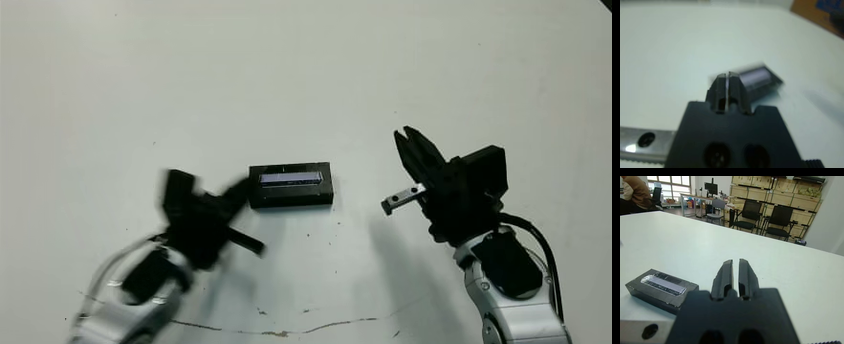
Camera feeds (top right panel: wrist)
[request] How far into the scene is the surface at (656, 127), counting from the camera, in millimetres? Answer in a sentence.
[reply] In this image, the depth of the surface at (656, 127) is roughly 132 millimetres.
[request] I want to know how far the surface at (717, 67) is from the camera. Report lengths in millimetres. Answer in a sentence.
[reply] The distance from the camera to the surface at (717, 67) is 225 millimetres.
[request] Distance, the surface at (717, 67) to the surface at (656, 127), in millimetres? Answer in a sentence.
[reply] As the crow flies, the surface at (717, 67) to the surface at (656, 127) is 148 millimetres.
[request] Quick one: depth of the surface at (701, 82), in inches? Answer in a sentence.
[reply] The distance from the camera to the surface at (701, 82) is 7.6 inches.
